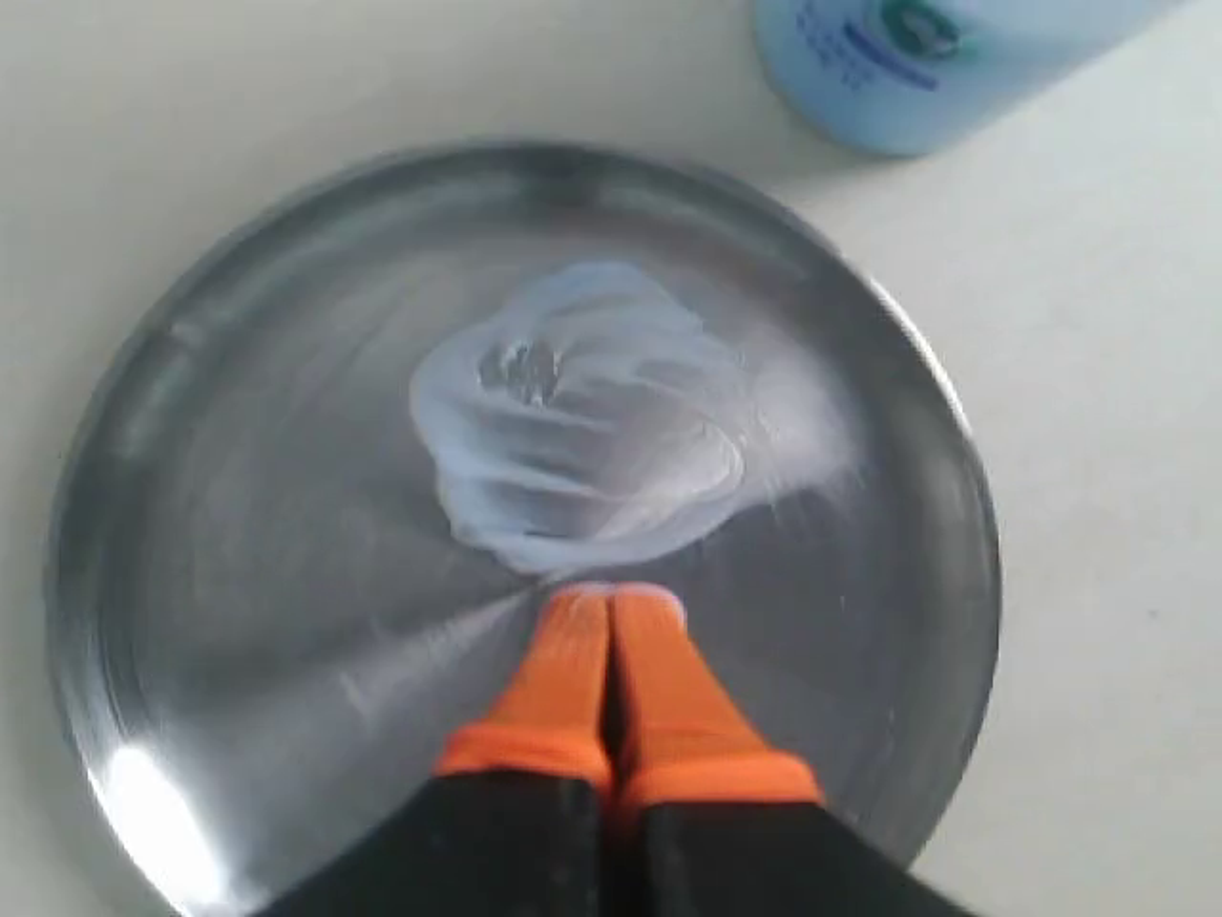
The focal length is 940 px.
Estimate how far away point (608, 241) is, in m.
0.271
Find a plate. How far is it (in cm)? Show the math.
Pixel: (478, 377)
Edge pixels: (52, 555), (983, 479)
Size in pixels = √((983 - 52)² + (555 - 479)²) = 934 px
Actual size ≈ 25.9 cm
Depth = focal length · actual size / size in pixels = 940 · 25.9 / 934 = 26.1 cm
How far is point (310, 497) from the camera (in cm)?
27.0
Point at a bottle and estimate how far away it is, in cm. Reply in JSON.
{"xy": [898, 77], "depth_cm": 22.4}
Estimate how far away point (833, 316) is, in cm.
27.0
